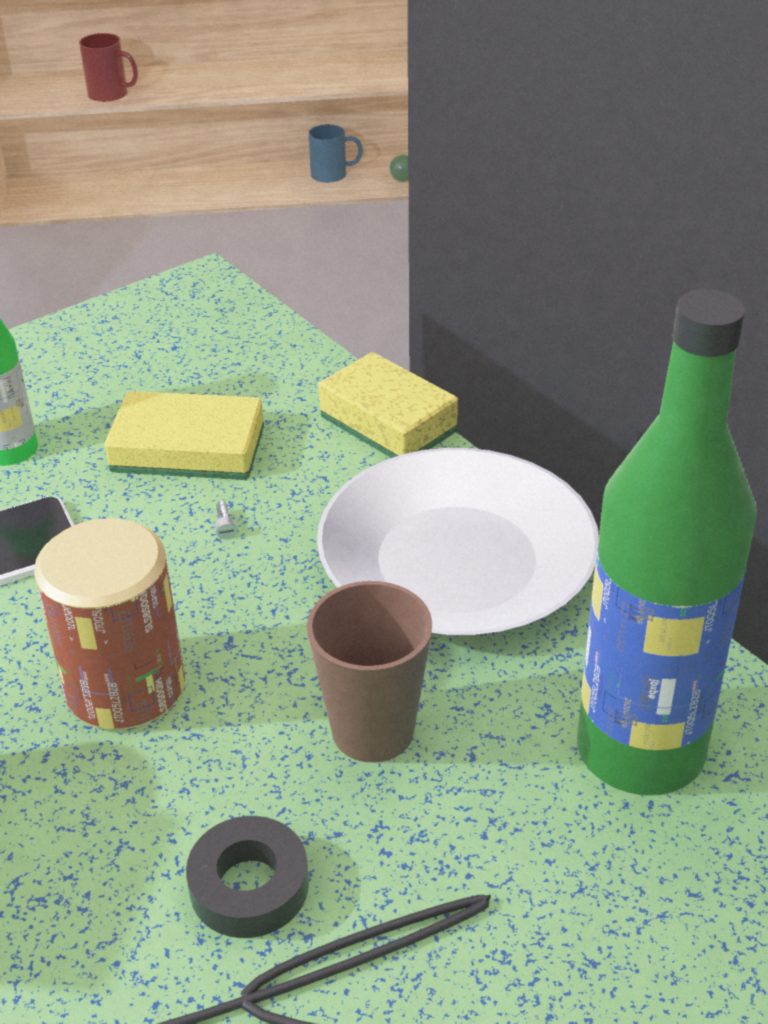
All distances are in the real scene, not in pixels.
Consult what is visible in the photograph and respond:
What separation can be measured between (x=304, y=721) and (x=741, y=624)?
1.793 ft

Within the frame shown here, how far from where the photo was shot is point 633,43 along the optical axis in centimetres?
106.3

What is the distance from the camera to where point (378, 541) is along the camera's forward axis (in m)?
0.95

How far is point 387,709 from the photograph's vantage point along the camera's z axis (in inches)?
30.61

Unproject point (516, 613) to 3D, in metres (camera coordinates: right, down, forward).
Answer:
(0.084, 0.065, 0.886)

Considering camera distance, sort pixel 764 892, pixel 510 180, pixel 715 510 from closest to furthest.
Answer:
pixel 715 510, pixel 764 892, pixel 510 180

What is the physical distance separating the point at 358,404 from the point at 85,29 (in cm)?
206.0

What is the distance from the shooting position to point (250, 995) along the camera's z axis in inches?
27.41

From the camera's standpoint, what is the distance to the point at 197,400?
104.6 cm

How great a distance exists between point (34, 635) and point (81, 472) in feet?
0.55

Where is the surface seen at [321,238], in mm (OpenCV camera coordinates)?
(-125, -547, 2788)

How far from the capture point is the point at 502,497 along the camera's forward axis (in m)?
0.98

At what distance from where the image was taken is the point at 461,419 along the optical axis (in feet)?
4.87

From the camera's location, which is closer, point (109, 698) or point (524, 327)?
point (109, 698)

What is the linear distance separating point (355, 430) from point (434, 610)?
0.20 meters

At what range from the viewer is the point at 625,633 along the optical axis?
0.72 m

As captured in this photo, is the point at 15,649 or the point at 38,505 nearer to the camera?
the point at 15,649

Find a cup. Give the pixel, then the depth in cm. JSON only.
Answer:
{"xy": [370, 637], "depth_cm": 82.0}
